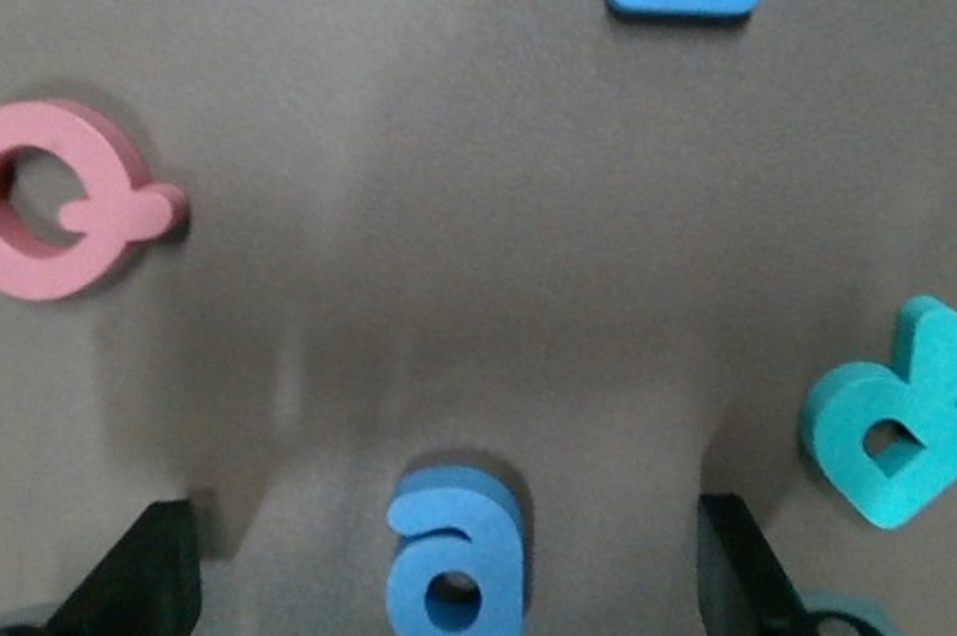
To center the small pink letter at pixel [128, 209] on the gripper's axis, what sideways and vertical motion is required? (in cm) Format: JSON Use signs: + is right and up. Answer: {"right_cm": -5.0, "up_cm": 6.1}
